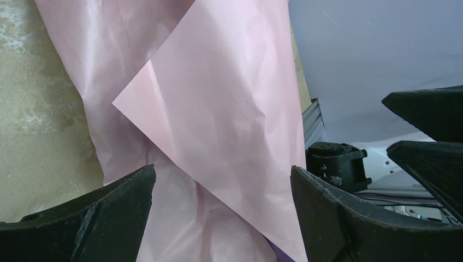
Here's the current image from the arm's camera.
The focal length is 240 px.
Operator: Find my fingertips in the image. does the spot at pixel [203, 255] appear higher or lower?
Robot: lower
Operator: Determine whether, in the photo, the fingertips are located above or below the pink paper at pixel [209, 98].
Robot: below
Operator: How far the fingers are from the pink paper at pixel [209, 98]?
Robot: 2.3 in
